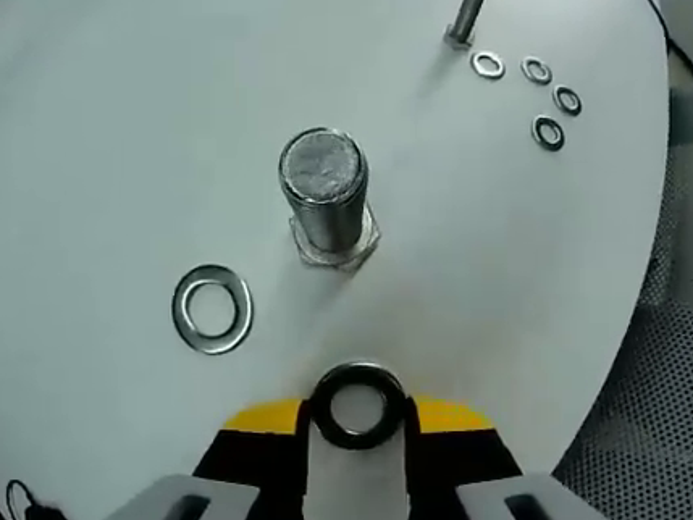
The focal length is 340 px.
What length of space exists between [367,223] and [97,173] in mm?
143

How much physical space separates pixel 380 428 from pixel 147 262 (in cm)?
12.1

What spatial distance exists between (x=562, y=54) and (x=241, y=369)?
0.807 ft

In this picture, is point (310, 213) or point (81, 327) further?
point (81, 327)

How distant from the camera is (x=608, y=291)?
0.131 metres

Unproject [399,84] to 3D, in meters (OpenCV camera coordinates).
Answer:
(0.025, -0.083, 0.145)

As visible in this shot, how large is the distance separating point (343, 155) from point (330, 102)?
0.090 metres

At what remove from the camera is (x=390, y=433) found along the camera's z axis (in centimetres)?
12.2

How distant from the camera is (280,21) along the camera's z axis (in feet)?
0.500

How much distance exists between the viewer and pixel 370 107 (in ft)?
0.471

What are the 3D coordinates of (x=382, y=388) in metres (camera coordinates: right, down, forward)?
(0.013, 0.049, 0.124)

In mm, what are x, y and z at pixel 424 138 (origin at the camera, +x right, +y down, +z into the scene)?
(34, -54, 141)

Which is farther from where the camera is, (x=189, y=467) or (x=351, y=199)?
(x=189, y=467)

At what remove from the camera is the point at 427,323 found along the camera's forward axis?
0.427 ft

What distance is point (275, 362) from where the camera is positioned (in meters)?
0.128

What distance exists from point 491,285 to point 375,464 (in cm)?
8.8

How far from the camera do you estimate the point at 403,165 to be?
13.9 cm

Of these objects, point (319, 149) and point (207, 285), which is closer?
point (319, 149)

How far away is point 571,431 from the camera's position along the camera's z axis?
12.2 centimetres

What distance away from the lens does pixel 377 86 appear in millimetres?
145

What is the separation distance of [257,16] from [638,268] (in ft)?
0.827
